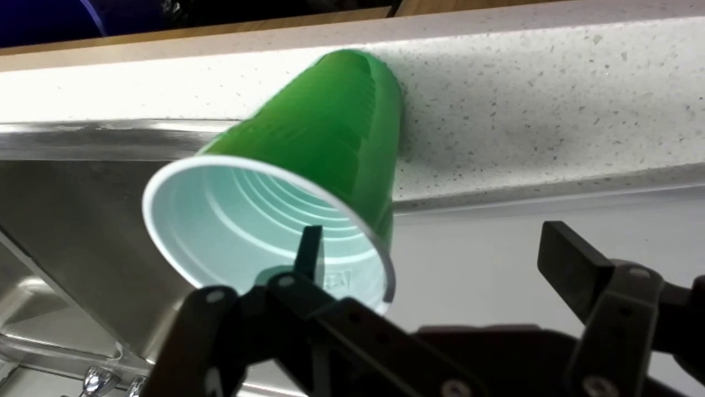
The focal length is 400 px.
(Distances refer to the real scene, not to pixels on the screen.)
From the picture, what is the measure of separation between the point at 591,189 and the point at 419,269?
0.442 feet

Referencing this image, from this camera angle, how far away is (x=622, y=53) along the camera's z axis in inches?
6.98

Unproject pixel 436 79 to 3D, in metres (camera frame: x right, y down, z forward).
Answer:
(0.041, -0.059, 0.206)

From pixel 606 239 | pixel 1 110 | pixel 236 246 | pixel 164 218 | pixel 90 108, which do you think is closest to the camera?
pixel 164 218

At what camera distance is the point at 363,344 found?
0.083 metres

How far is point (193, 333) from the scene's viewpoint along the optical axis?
0.093 m

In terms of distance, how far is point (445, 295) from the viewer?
1.059 feet

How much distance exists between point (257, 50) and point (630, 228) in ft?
0.779

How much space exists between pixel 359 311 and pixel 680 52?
0.181m

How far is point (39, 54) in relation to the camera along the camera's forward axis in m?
0.283

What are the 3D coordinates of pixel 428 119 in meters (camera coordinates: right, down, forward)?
(0.040, -0.041, 0.223)

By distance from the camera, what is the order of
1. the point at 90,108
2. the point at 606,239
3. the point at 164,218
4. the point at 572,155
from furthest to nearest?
1. the point at 90,108
2. the point at 606,239
3. the point at 572,155
4. the point at 164,218

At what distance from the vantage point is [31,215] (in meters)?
0.480

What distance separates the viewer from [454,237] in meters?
0.277

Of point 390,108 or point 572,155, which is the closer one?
point 390,108

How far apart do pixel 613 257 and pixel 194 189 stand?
24.8 cm

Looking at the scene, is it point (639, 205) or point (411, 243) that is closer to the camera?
point (639, 205)

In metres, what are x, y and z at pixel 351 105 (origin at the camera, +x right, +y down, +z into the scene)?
(-0.002, -0.036, 0.162)

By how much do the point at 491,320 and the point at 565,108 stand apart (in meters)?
0.195

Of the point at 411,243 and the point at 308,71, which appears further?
the point at 411,243

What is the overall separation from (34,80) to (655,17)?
0.364 meters

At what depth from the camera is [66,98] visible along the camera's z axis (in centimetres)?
28.1

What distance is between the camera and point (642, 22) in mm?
168
